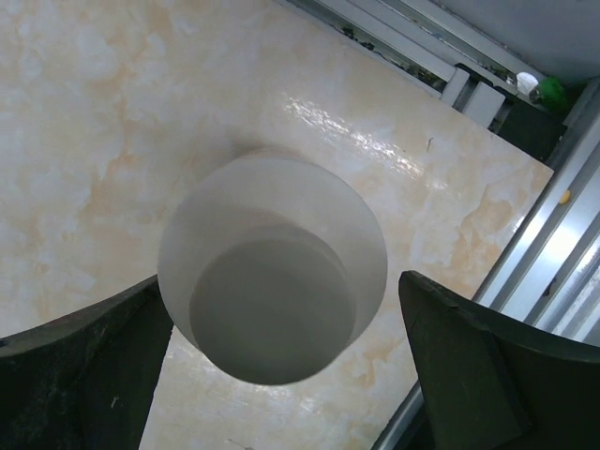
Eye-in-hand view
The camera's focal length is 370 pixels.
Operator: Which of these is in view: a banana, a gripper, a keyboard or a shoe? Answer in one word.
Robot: Gripper
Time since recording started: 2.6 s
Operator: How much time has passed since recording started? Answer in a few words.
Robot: 2.6 seconds
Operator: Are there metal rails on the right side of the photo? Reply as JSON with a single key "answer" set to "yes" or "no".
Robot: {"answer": "yes"}
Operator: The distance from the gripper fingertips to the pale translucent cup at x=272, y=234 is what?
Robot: 7.1 centimetres
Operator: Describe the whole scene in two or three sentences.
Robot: A pale, translucent, cup-like object is seen from above, between two dark gripper fingers that reach in from the lower corners. Beneath it is a shiny cream surface with tan marbling. Silvery metal rails run along the edges of the surface at the top right and right.
